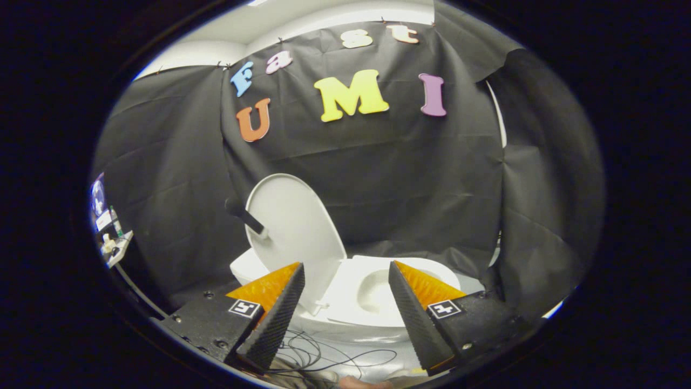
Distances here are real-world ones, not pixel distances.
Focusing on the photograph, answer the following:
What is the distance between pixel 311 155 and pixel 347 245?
0.733 meters

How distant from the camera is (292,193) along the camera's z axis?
51.4cm

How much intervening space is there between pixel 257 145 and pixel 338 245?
0.932 meters

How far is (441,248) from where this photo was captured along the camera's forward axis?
3.233 ft

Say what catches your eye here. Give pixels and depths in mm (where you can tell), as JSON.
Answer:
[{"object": "seat", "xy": [351, 292], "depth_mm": 472}, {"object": "dark handle", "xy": [245, 215], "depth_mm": 297}, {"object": "open bowl", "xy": [375, 289], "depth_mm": 517}, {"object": "toilet lid", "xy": [294, 224], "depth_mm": 476}, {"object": "small cluttered shelf", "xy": [114, 246]}]

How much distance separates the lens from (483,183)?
73.8 cm

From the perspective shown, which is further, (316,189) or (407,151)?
(316,189)

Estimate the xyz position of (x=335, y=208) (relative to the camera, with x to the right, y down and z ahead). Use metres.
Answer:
(-0.096, 0.091, 1.107)

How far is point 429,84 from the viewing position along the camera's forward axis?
66.5cm

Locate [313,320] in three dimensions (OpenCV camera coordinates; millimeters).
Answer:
(-105, 410, 365)

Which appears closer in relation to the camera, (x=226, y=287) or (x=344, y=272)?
(x=344, y=272)

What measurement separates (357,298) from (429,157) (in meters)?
0.837

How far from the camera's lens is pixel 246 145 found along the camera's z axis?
1032mm

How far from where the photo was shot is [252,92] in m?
0.866

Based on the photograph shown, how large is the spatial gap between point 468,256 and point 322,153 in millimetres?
1163

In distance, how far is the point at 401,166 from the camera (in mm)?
918

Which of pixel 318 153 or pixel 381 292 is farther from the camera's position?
pixel 318 153

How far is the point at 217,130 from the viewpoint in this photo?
2.927ft
